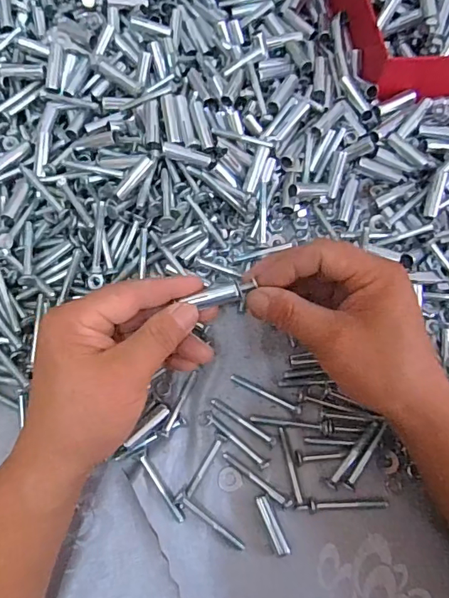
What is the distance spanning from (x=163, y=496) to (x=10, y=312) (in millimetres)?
171

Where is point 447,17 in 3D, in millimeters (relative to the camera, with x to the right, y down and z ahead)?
(200, -252, 426)

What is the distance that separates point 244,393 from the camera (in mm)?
358

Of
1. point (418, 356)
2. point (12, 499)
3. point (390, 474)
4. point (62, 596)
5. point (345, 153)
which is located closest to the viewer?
point (12, 499)

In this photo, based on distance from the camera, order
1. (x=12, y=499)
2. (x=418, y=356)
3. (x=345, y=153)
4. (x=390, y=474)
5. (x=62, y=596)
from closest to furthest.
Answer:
(x=12, y=499)
(x=418, y=356)
(x=62, y=596)
(x=390, y=474)
(x=345, y=153)

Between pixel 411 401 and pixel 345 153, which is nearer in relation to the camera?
pixel 411 401

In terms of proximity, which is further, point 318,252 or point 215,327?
point 215,327

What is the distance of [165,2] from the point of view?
0.460m

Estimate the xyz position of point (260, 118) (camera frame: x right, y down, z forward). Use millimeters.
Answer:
(30, -152, 398)

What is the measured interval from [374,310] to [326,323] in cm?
2.8

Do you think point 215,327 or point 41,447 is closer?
point 41,447

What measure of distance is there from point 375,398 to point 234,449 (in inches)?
4.44

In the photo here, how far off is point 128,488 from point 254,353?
133 millimetres

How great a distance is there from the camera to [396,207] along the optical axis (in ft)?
1.332

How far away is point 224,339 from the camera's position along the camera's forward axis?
37.2cm

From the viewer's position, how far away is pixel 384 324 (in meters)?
0.271

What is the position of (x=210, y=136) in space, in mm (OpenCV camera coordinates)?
(-12, -134, 390)

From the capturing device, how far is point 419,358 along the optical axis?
10.90 inches

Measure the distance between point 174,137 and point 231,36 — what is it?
141 millimetres

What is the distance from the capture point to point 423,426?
27.7cm

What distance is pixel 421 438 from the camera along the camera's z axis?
0.921ft

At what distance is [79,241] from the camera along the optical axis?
365mm

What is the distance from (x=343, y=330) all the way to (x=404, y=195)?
19.0 centimetres
